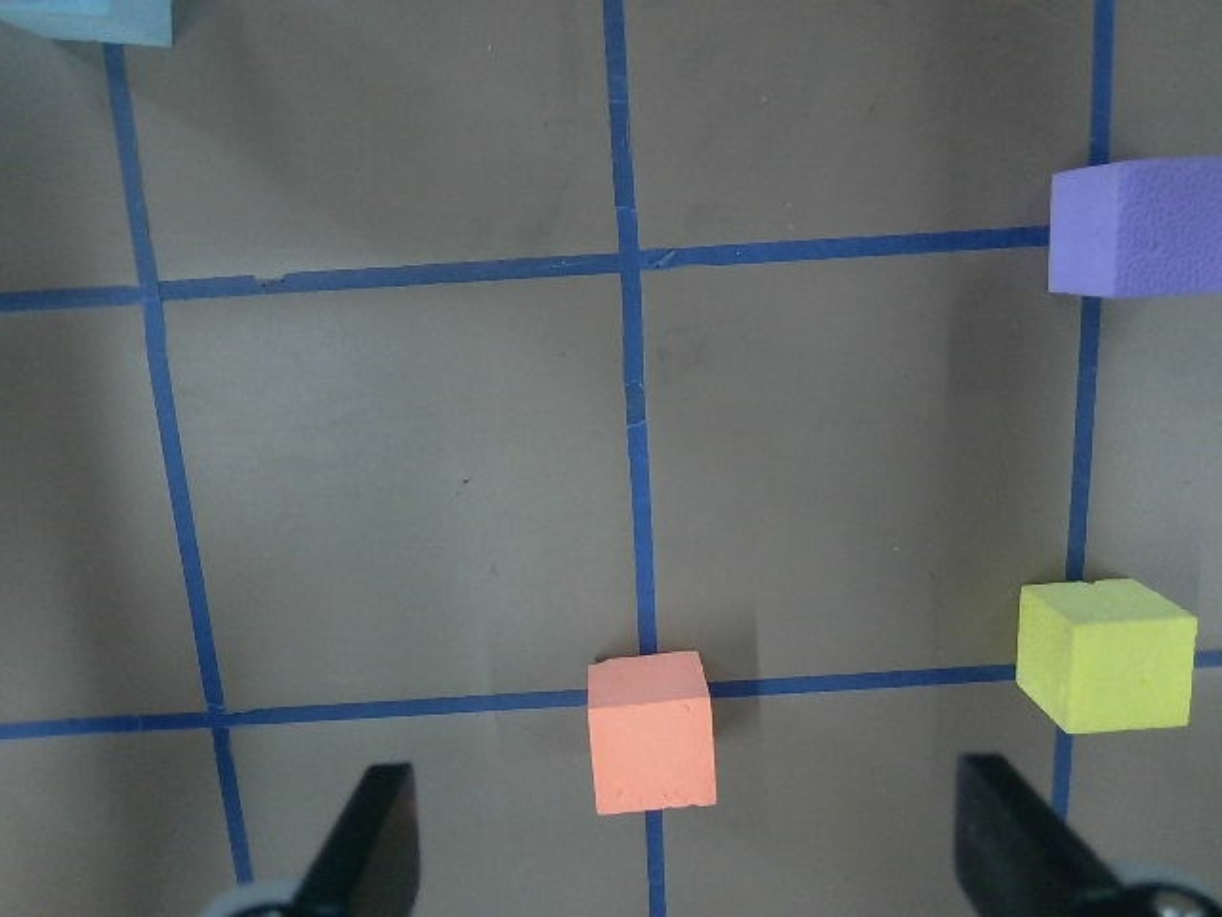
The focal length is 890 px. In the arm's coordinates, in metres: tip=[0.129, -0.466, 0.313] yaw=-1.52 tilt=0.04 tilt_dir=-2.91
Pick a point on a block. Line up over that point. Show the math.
Block: pixel (652, 707)
Going straight down, the gripper lands at: (634, 480)
Error right in the image ≈ 0.005 m
Error up in the image ≈ -0.103 m
Image right, in the arm's axes = (cos(yaw), sin(yaw)) = (cos(-1.52), sin(-1.52)) = (0.051, -0.999)
Image up, in the arm's axes = (-sin(yaw), cos(yaw)) = (0.999, 0.051)
Move = error right * image right + error up * image up = 0.005 * (0.051, -0.999) + (-0.103) * (0.999, 0.051) = (-0.103, -0.010) m
Goal = tip + move = (0.129, -0.466) + (-0.103, -0.010) = (0.026, -0.476) m
Distance to move = sqrt((-0.103)^2 + (-0.010)^2) = 0.103 m
Lined up before moving (within 0.02 m)? 0.103 >= 0.02, so no
